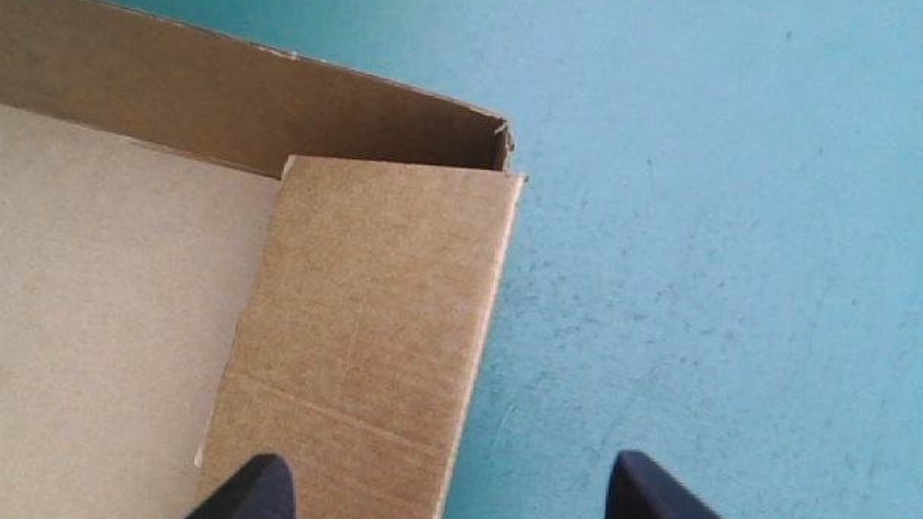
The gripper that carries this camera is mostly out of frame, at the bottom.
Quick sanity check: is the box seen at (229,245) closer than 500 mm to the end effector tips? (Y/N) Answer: Y.
